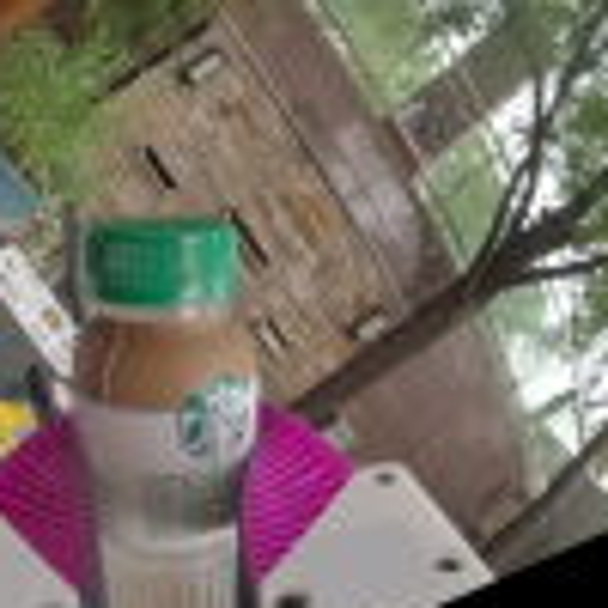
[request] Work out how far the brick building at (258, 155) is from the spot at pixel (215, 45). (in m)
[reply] I'd say 0.78 m.
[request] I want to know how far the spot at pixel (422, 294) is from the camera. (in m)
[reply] Around 4.35 m.
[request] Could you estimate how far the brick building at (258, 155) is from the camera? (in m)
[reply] 3.43 m or so.
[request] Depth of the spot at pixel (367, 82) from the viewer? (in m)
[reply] 3.60 m, roughly.
